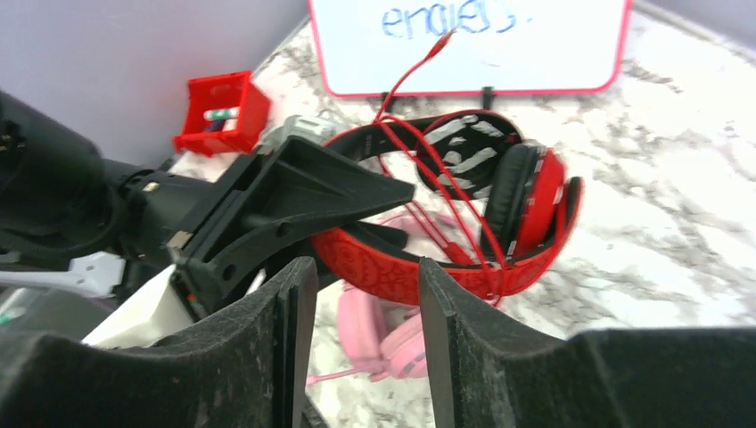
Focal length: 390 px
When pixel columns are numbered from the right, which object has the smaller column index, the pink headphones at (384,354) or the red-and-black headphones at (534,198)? the red-and-black headphones
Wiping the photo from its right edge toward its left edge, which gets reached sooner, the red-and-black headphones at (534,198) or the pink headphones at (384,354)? the red-and-black headphones
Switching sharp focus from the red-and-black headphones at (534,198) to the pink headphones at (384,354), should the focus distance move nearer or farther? farther
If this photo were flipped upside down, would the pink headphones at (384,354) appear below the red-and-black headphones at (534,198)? no
